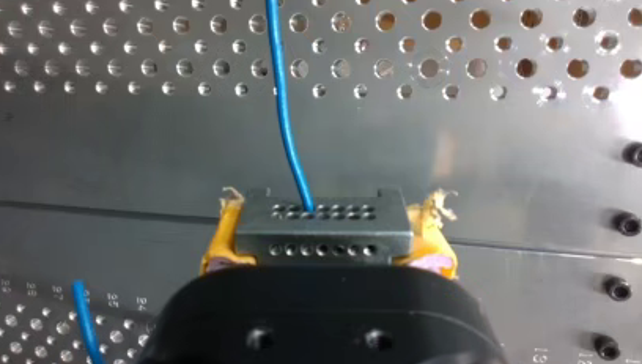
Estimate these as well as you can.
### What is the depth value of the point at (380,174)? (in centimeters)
22.9cm

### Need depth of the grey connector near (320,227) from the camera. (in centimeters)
11.6cm

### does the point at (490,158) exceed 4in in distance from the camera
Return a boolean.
true

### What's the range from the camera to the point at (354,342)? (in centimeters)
7.2cm

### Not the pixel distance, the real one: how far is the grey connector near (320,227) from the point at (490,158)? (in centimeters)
12.7cm

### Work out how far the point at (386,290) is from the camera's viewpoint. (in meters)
0.082m

